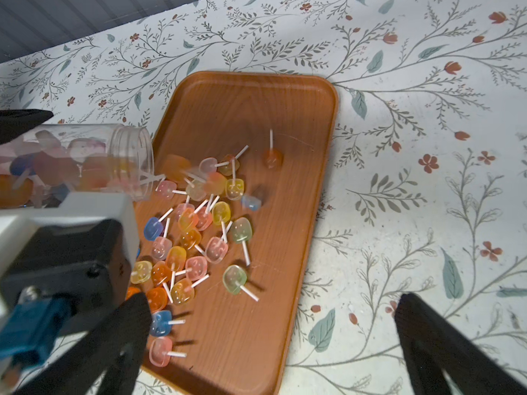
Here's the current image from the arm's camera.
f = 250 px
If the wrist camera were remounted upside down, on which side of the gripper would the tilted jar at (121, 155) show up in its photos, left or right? right
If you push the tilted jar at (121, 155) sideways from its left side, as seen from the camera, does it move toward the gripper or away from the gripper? toward the gripper
